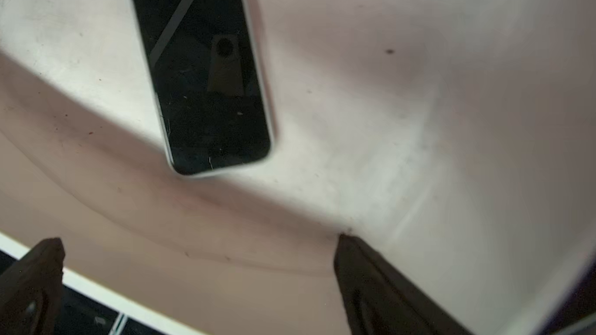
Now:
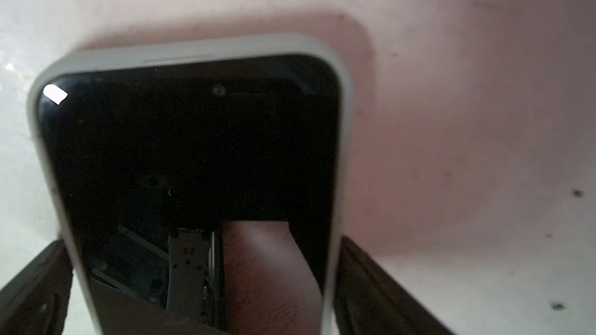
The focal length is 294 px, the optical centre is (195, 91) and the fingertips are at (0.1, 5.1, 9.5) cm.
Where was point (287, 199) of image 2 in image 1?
[223, 0]
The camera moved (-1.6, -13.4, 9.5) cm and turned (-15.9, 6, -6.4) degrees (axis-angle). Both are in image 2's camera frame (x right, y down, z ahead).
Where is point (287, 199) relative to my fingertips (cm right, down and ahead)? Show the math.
In image 1: (223, 0)
Lens distortion: small
Without the rotation = (223, 0) rotated by (15.9, -6, 6.4) degrees = (210, -97)
Shift in y = -97 - 199 = -296 px
Pixels from centre = -97 - 91 = -188 px
Depth = (focal length · move down - pixels from centre · move ahead) / shift = (294 · (-13.4) - (-188) · 9.5) / (-296) = (-3939.6 - (-1786)) / (-296) = -2153.6 / (-296) = 7.3 cm
Right of the camera ≈ 2.3 cm
Down from the camera ≈ 2.5 cm
From the fingertips = (right, down, depth) - fingertips = (2.3, 2.5, 7.3) - (0.1, 5.1, 9.5) = (2.2, -2.6, -2.2) cm
Between the fingers? no
